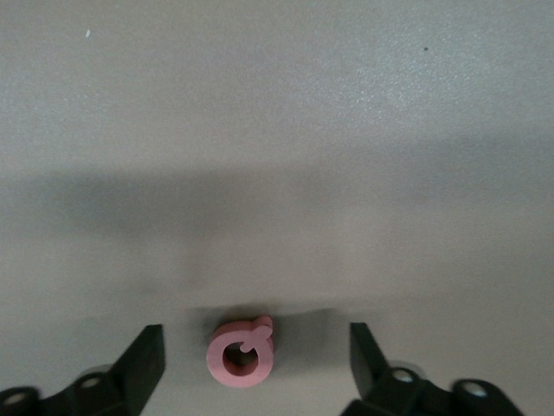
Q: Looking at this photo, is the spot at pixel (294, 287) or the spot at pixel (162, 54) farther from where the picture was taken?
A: the spot at pixel (294, 287)
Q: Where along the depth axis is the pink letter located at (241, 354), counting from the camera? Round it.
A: 0.17m
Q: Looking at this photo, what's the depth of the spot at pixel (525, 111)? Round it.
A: 0.15m
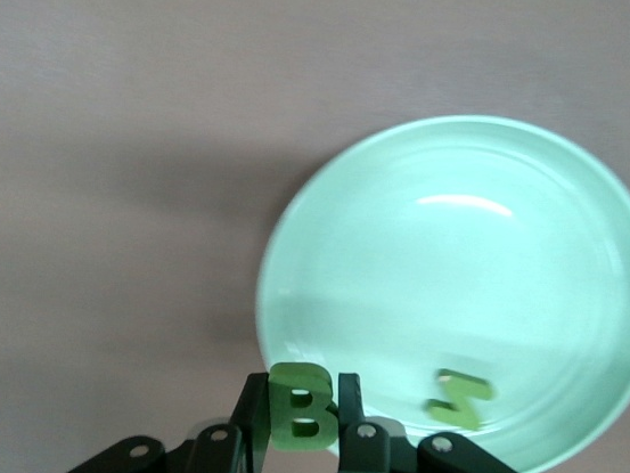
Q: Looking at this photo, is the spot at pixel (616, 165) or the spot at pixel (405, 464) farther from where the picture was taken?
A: the spot at pixel (616, 165)
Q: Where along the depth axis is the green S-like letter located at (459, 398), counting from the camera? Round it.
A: 0.24m
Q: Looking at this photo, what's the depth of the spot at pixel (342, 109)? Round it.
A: 0.23m
